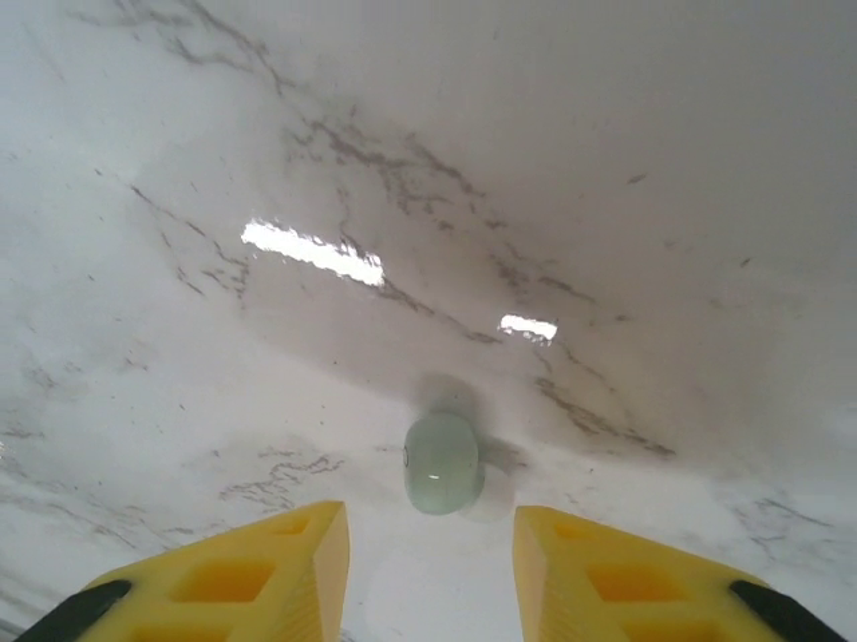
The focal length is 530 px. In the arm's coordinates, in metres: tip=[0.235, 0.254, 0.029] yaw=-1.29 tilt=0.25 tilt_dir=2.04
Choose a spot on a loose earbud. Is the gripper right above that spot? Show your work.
Loose earbud: at (442, 463)
Spot straight below the gripper: (444, 483)
Offset right in the picture ≈ -0.001 m
Offset up in the picture ≈ 0.003 m
Picture right, in the arm's axes = (cos(yaw), sin(yaw)) = (cos(-1.29), sin(-1.29)) = (0.277, -0.961)
Picture up, in the arm's axes = (-sin(yaw), cos(yaw)) = (0.961, 0.277)
Move = offset right × picture right + offset up × picture up = -0.001 × (0.277, -0.961) + 0.003 × (0.961, 0.277) = (0.003, 0.002) m
New position = tip + move = (0.235, 0.254) + (0.003, 0.002) = (0.238, 0.256) m
Distance to move = √(0.003² + 0.002²) = 0.004 m
Lined up (within 0.02 m)? 0.004 < 0.02, so yes
